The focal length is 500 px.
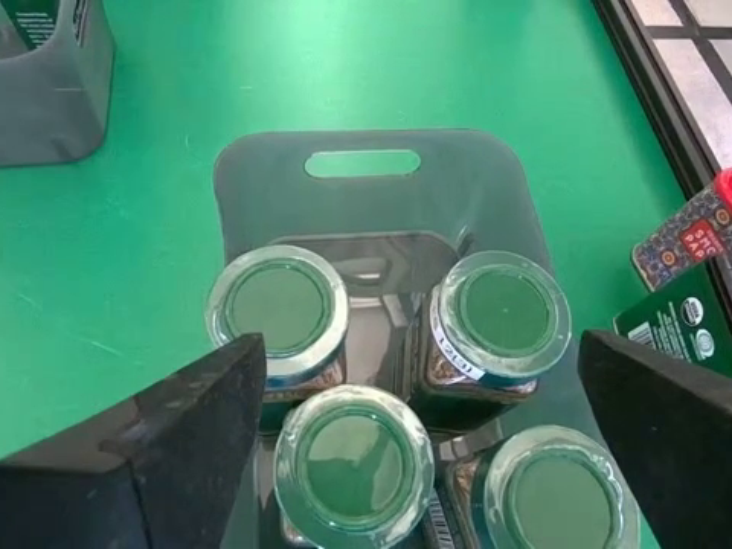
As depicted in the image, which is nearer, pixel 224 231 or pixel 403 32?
pixel 224 231

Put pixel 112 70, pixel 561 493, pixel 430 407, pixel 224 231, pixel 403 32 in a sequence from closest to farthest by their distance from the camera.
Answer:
pixel 561 493 < pixel 430 407 < pixel 224 231 < pixel 112 70 < pixel 403 32

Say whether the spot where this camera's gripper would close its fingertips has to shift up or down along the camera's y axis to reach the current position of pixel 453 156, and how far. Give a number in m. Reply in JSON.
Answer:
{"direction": "up", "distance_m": 0.077}

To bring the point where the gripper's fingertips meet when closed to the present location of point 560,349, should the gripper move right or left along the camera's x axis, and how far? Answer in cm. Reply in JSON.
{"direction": "right", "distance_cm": 5.1}

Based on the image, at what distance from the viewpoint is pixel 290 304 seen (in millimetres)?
155

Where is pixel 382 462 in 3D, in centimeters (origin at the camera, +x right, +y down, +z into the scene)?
(0.5, 5.3, 13.8)

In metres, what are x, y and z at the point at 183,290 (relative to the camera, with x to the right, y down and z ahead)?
(-0.101, 0.009, 0.273)

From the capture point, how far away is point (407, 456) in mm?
139

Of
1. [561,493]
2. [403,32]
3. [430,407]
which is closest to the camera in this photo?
[561,493]

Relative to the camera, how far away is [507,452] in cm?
14.2

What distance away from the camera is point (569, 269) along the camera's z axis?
1.002 feet

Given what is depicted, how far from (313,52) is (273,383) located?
293 millimetres

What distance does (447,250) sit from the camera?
11.78 inches

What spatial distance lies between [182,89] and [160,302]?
15.9 cm

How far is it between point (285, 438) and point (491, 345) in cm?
6.9

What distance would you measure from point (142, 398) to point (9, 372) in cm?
22.7

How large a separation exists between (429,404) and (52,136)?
260 millimetres

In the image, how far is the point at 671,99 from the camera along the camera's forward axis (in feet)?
1.192

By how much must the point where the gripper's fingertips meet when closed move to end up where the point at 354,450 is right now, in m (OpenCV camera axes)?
(-0.014, 0.031, 0.029)

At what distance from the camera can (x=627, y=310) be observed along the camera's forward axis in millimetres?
278

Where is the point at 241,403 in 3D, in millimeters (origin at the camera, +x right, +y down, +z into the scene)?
(-22, 23, 88)

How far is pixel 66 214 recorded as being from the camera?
28.7 centimetres

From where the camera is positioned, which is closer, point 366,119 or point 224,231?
point 224,231

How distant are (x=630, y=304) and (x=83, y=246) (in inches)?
12.76

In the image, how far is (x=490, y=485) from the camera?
13.8 cm

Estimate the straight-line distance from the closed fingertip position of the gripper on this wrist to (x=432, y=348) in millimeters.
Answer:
67

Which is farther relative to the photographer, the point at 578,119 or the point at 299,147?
the point at 578,119
